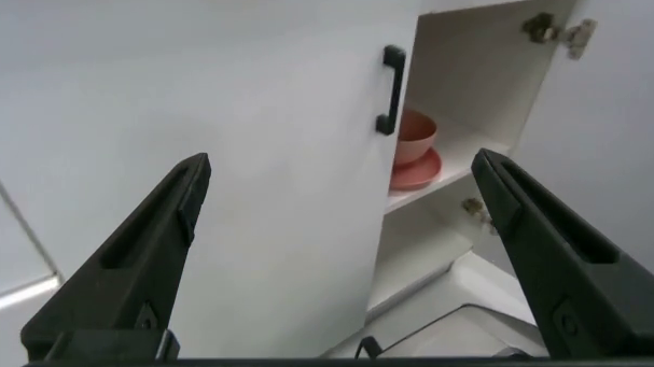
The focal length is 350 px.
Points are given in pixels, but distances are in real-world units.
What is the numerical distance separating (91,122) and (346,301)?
1.595 ft

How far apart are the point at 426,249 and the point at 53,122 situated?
31.71 inches

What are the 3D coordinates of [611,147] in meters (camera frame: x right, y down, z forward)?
(0.490, -0.061, 0.618)

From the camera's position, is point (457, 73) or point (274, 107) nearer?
point (274, 107)

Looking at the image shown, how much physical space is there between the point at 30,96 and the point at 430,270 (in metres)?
0.795

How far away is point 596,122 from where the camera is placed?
619mm

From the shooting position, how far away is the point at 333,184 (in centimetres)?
42.8

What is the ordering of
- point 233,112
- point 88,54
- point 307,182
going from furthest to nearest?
point 307,182
point 233,112
point 88,54

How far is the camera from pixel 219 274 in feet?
1.280

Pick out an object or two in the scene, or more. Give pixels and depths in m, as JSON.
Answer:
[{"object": "closed cabinet door", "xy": [245, 147], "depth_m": 0.325}]

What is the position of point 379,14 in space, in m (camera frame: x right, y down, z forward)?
(0.050, -0.161, 0.338)

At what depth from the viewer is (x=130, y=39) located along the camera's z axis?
228 mm

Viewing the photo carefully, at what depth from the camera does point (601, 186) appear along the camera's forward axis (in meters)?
0.651

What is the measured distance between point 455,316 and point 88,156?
59.1cm

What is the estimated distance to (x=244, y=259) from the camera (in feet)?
1.317

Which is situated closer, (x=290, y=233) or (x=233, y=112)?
(x=233, y=112)

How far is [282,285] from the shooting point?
18.58 inches

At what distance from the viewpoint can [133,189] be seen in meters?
0.283
